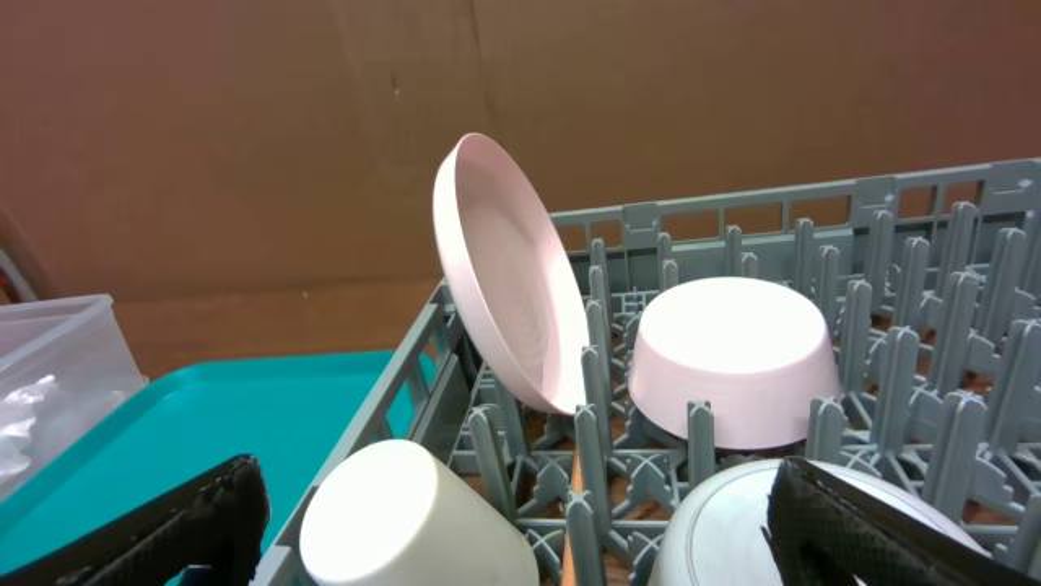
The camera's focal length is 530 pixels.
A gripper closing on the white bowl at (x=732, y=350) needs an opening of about 10.3 centimetres.
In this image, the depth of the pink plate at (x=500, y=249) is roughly 35.1 centimetres.
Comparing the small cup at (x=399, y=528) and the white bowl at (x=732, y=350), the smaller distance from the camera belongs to the small cup.
